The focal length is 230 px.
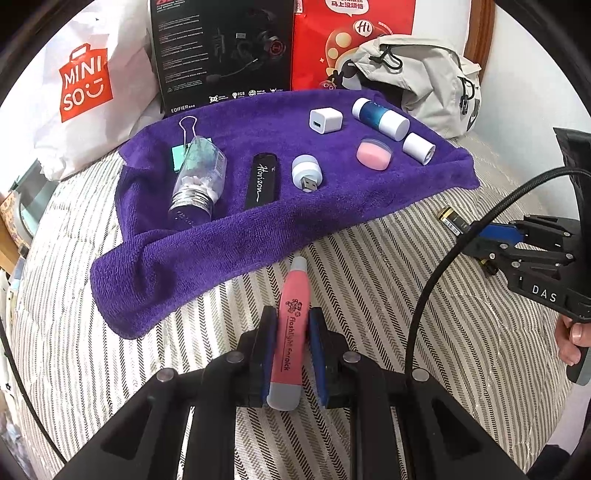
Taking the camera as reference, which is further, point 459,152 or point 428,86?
point 428,86

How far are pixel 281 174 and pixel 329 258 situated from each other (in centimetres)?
9.0

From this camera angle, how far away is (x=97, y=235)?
0.517 feet

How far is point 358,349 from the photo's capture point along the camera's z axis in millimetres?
116

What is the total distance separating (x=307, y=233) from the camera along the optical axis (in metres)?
0.144

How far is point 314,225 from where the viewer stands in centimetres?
14.2

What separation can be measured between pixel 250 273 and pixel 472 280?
174 millimetres

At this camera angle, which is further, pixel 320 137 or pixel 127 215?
pixel 320 137

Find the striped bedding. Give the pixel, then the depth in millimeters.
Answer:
(369, 295), 136 millimeters

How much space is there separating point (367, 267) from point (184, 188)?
13.5 cm

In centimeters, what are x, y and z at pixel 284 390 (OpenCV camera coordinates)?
(-0.3, 6.7, 9.9)

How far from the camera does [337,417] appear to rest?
0.095 metres

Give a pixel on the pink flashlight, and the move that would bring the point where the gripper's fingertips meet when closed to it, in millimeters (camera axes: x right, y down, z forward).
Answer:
(290,331), offset (-1, 3, -21)

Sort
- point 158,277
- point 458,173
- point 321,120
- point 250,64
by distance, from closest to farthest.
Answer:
point 158,277
point 458,173
point 321,120
point 250,64

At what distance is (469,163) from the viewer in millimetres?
181

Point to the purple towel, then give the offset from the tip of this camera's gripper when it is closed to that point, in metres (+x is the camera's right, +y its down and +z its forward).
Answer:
(229, 236), offset (-0.033, -0.045, -0.011)

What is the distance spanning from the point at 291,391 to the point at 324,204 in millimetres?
107

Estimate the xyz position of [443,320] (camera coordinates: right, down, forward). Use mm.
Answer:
(104, 44, 125)

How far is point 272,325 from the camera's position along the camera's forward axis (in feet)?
0.332

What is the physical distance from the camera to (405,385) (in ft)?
0.204
